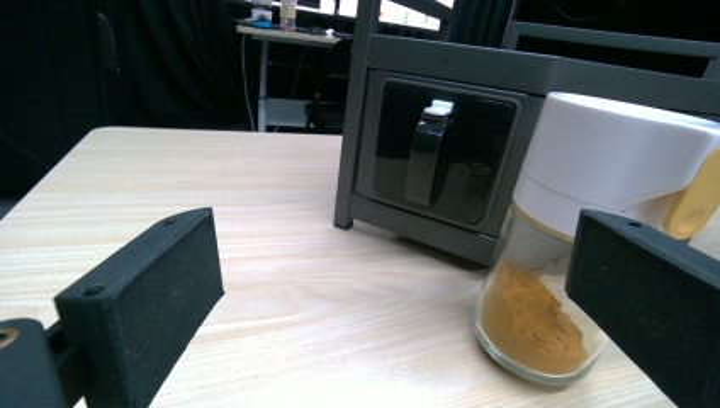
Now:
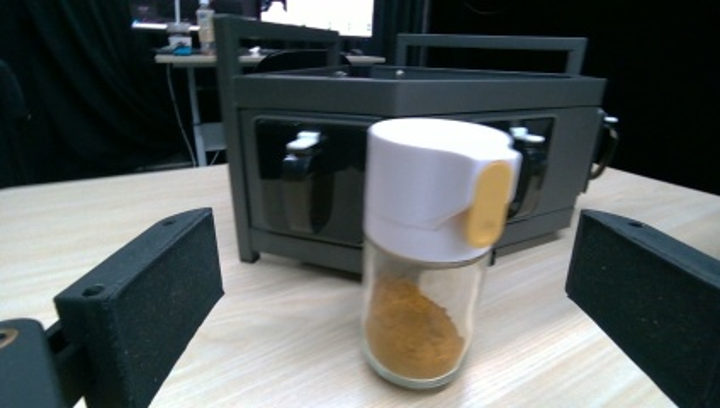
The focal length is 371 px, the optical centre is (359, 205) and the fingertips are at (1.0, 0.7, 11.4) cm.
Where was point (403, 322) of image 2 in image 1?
[529, 310]
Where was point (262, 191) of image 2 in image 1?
[375, 156]
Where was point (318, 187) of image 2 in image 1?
[439, 161]
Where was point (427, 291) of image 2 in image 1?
[548, 284]
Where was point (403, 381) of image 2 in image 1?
[522, 371]
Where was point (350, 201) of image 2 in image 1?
[465, 181]
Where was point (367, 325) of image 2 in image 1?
[486, 307]
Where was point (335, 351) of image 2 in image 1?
[441, 328]
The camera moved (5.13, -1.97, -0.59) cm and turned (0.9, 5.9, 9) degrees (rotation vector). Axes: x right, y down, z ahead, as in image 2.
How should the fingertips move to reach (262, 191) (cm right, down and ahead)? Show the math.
Same point in image 1: (375, 156)
Lens distortion: small
With the camera's turn undone = (375, 156) rotated by (-0.9, -5.9, -9) degrees = (330, 163)
Disparity in x = 330 - 262 = 68 px
Pixels from centre = 330 - 359 = -29 px
Depth = (focal length * move right - pixels from centre * move ahead) / disparity = (371 * 5.13 - (-29) * (-0.59)) / 68 = (1903.23 - 17.11) / 68 = 1886.12 / 68 = 27.7 cm
Right of the camera = (x - centre x) * depth / focal length = (262 - 359) * 27.7 / 371 = -7.2 cm
Down from the camera = (y - centre y) * depth / focal length = (191 - 205) * 27.7 / 371 = -1.0 cm
Offset = (right, down, depth) - fingertips = (-7.2, -1.0, 27.7) - (1.0, 0.7, 11.4) = (-8.2, -1.7, 16.3) cm
Between the fingers? no
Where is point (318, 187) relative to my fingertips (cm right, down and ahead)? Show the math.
Same point in image 1: (439, 161)
Lens distortion: small
With the camera's turn undone = (439, 161) rotated by (-0.9, -5.9, -9) degrees = (393, 159)
Disparity in x = 393 - 318 = 75 px
Pixels from centre = 393 - 359 = 34 px
Depth = (focal length * move right - pixels from centre * move ahead) / disparity = (371 * 5.13 - 34 * (-0.59)) / 75 = (1903.23 - (-20.06)) / 75 = 1923.29 / 75 = 25.6 cm
Right of the camera = (x - centre x) * depth / focal length = (318 - 359) * 25.6 / 371 = -2.8 cm
Down from the camera = (y - centre y) * depth / focal length = (187 - 205) * 25.6 / 371 = -1.2 cm
Offset = (right, down, depth) - fingertips = (-2.8, -1.2, 25.6) - (1.0, 0.7, 11.4) = (-3.8, -1.9, 14.2) cm
Between the fingers? no
